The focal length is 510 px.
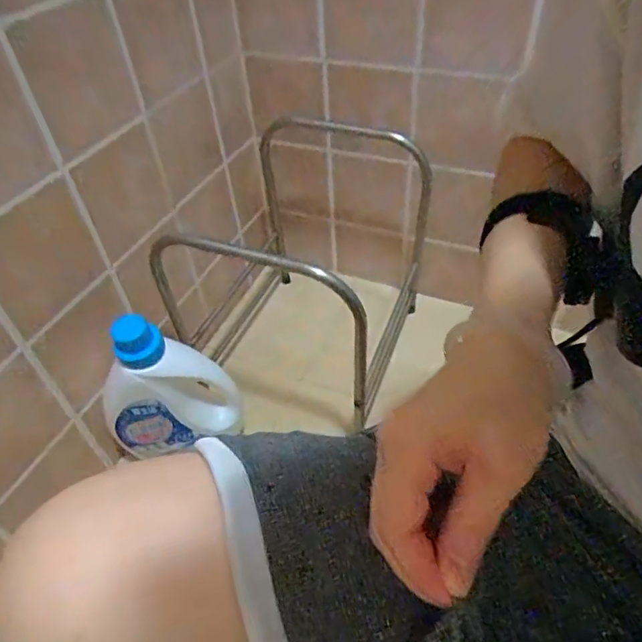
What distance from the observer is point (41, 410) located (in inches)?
24.89

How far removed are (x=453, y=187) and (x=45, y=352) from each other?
643 mm

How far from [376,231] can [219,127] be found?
0.340 m

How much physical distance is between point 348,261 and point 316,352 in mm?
225

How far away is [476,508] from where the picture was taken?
21.9 cm

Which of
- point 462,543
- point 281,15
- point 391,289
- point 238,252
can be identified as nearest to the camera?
point 462,543

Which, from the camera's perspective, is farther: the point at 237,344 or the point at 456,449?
the point at 237,344

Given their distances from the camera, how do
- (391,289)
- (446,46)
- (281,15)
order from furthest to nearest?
(391,289) > (281,15) > (446,46)

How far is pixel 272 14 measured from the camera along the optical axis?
0.779 metres

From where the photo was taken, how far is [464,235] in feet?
2.938

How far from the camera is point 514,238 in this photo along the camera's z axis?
299 millimetres

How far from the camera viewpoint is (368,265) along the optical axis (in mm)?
1046

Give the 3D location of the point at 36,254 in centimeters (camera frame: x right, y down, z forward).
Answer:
(-32.1, -7.5, 58.0)

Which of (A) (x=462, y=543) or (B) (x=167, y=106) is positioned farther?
(B) (x=167, y=106)

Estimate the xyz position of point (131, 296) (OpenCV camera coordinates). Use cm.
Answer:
(-27.5, -3.6, 74.5)

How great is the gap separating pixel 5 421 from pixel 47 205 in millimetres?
251

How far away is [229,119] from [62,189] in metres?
0.391

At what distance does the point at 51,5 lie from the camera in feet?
1.708

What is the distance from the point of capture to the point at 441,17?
2.260 ft

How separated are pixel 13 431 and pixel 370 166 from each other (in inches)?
24.86

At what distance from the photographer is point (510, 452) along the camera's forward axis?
0.224 meters

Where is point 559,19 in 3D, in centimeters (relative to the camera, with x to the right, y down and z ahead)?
(33.0, -41.7, 69.2)

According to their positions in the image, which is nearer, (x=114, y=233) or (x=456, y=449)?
(x=456, y=449)
